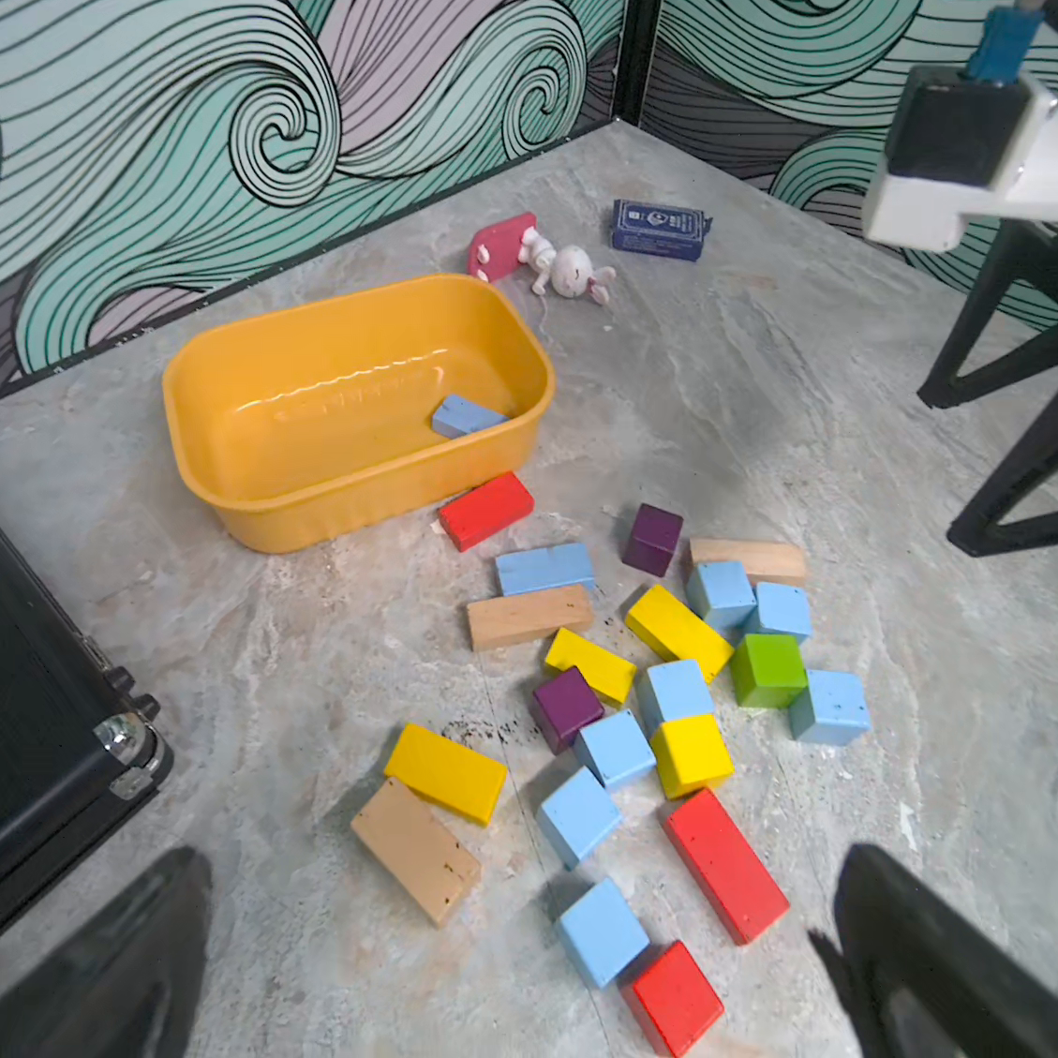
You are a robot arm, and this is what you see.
(1) Between the blue brick seen at 610,745 and the yellow tub seen at 304,394, which is at greater depth? Tell me briefly.
Solution: Looks like the yellow tub.
(2) In the real world, how wide is the blue cube seen at 603,936? Tell me briefly.
Solution: 0.032 m, roughly.
(3) Tell me how far it is between the blue cube seen at 603,936 and the blue brick seen at 610,745. Tell me briefly.
Solution: About 0.079 m apart.
